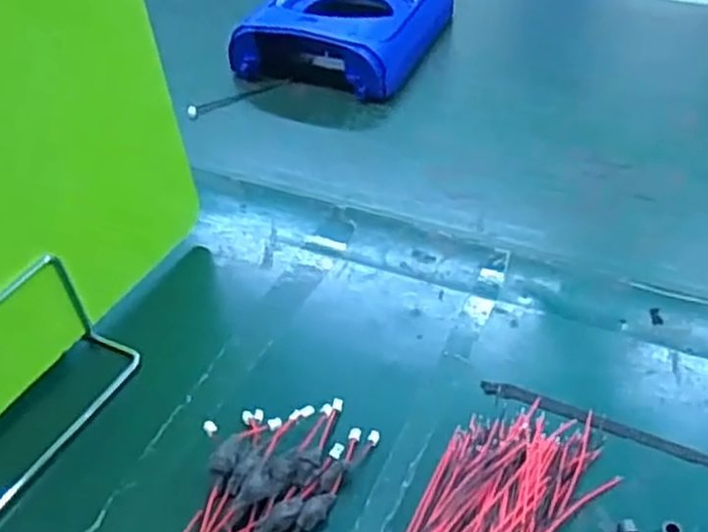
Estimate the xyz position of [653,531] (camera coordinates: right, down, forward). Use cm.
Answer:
(15.6, 13.8, 38.7)

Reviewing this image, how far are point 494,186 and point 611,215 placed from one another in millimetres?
96

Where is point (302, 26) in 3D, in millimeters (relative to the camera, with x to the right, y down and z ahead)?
(-45, -215, 704)

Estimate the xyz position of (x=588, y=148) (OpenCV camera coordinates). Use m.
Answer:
(0.201, -0.100, 0.652)

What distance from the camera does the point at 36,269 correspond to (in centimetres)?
46.3

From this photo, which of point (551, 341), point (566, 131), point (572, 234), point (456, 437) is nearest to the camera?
point (456, 437)

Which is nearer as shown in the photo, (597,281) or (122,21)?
(122,21)

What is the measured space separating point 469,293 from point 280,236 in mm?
150

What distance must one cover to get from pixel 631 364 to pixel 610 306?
4.9 cm

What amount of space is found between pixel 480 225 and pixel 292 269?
148mm

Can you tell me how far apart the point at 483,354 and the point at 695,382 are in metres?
0.13

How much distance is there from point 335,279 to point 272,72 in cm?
27.7

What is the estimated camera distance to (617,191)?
605 mm

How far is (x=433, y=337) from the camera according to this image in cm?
50.4

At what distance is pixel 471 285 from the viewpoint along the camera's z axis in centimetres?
53.4

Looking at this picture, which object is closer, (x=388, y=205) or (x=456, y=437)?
(x=456, y=437)

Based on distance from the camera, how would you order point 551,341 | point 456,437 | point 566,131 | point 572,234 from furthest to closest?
point 566,131, point 572,234, point 551,341, point 456,437

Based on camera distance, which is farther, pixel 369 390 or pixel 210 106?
pixel 210 106

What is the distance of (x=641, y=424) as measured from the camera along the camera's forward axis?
1.454 feet

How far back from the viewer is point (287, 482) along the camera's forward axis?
16.43 inches

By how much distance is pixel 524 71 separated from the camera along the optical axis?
0.82 metres

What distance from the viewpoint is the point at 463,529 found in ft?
1.28

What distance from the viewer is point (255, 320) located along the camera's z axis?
519 millimetres
